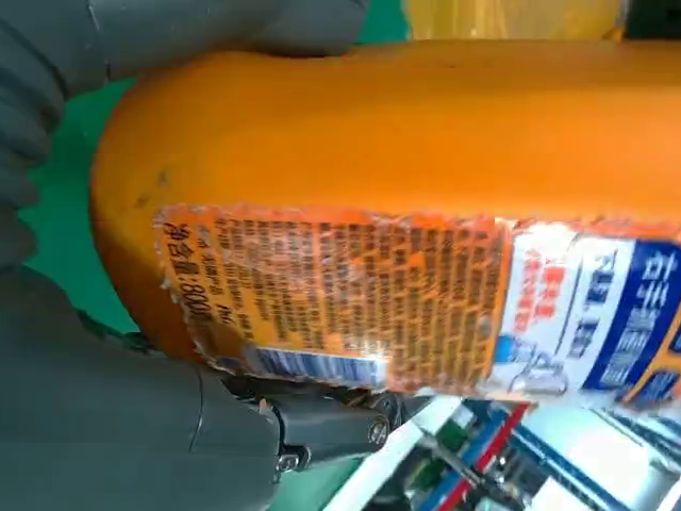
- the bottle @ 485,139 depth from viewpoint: 9 cm
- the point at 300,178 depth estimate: 9 cm
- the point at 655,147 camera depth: 8 cm
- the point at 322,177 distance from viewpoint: 9 cm
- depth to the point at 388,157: 9 cm
